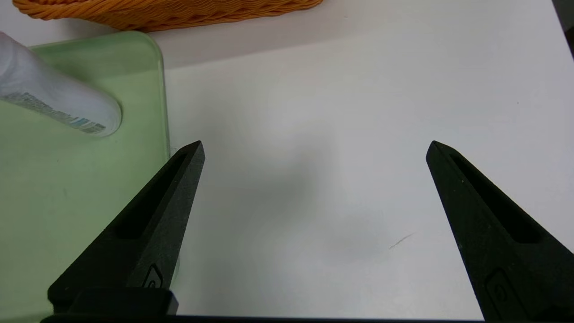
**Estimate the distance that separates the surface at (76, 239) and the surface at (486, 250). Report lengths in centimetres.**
The distance is about 32.1cm.

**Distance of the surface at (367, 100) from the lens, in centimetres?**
I'd say 28.4cm.

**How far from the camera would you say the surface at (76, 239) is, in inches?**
It's roughly 10.6in from the lens.

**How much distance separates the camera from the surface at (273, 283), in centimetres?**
That's 25.5cm.

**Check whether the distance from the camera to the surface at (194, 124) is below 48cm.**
Yes

